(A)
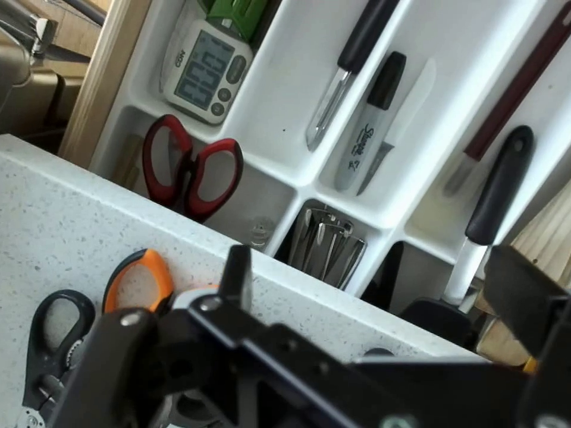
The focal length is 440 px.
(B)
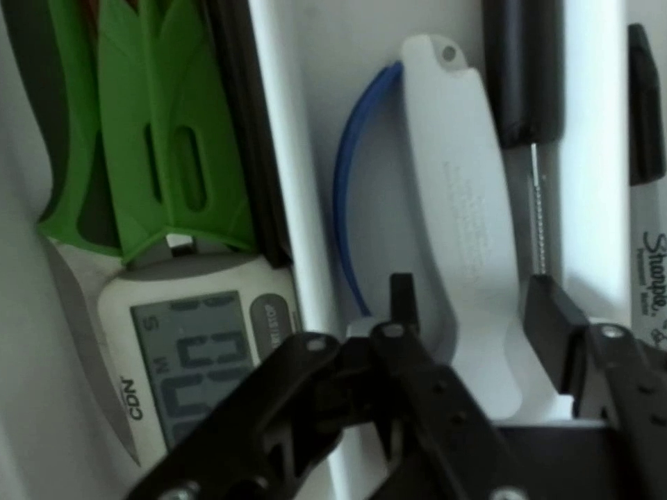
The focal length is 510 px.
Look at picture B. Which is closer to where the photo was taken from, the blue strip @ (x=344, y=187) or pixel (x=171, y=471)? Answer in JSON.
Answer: {"answer": "pixel (x=171, y=471)"}
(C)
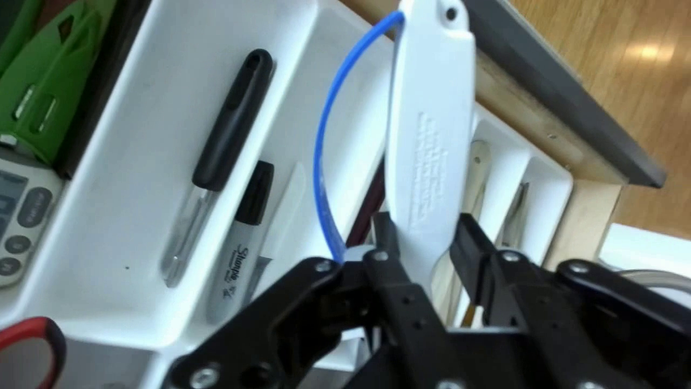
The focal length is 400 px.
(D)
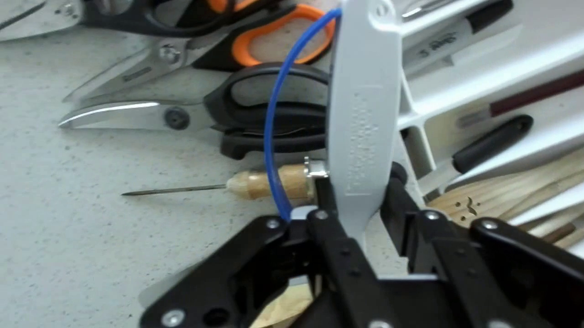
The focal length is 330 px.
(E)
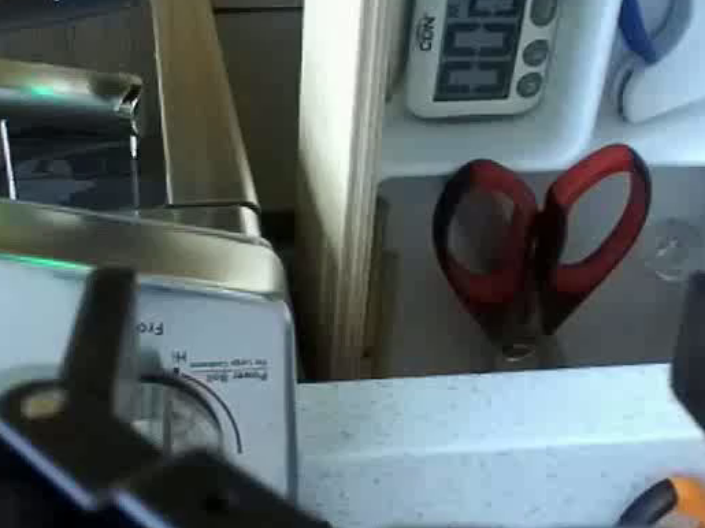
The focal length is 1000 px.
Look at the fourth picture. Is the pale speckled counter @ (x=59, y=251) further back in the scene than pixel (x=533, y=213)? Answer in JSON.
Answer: {"answer": false}
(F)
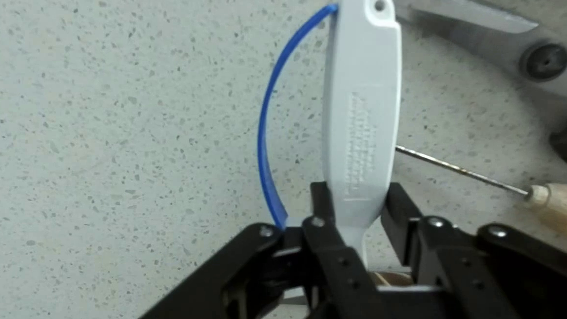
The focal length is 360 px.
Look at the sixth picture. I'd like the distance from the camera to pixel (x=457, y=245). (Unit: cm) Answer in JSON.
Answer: {"answer_cm": 10.2}
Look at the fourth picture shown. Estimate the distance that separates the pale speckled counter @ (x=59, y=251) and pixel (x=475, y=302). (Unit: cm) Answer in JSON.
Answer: {"answer_cm": 35.3}
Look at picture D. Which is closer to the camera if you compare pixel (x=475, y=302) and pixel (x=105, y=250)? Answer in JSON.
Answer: {"answer": "pixel (x=475, y=302)"}
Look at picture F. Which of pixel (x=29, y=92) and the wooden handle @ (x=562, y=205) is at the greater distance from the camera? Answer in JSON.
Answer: {"answer": "pixel (x=29, y=92)"}
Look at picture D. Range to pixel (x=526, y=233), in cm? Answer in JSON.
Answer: {"answer_cm": 11.7}
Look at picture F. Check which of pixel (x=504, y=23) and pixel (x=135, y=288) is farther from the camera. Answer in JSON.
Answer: {"answer": "pixel (x=135, y=288)"}
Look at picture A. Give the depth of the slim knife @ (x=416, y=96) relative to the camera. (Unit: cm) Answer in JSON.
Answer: {"answer_cm": 41.9}
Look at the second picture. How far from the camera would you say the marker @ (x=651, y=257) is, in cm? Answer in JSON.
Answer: {"answer_cm": 17.2}
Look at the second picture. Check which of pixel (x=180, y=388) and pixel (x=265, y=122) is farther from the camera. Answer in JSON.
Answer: {"answer": "pixel (x=180, y=388)"}
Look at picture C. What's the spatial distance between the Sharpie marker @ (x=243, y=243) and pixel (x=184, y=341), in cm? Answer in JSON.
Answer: {"answer_cm": 8.1}
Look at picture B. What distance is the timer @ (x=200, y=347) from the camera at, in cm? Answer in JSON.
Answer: {"answer_cm": 17.3}
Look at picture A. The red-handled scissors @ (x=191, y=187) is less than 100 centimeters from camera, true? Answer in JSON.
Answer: {"answer": true}
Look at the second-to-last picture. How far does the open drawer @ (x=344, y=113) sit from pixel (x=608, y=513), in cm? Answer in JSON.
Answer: {"answer_cm": 18.0}
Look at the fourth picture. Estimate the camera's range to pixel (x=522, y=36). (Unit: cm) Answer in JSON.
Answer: {"answer_cm": 40.1}
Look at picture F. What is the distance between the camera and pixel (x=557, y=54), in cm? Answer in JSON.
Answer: {"answer_cm": 15.7}
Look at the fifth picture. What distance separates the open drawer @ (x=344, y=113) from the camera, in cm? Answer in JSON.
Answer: {"answer_cm": 40.9}
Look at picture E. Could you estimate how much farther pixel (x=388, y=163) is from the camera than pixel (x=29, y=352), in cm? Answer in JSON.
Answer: {"answer_cm": 11.9}
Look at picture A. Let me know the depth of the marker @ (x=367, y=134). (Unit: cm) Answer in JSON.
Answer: {"answer_cm": 41.9}
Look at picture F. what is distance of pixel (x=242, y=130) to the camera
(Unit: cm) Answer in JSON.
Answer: {"answer_cm": 20.5}
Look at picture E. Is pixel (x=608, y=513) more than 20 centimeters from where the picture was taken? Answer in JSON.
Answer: {"answer": true}
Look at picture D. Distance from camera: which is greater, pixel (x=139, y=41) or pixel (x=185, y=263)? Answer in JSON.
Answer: {"answer": "pixel (x=185, y=263)"}
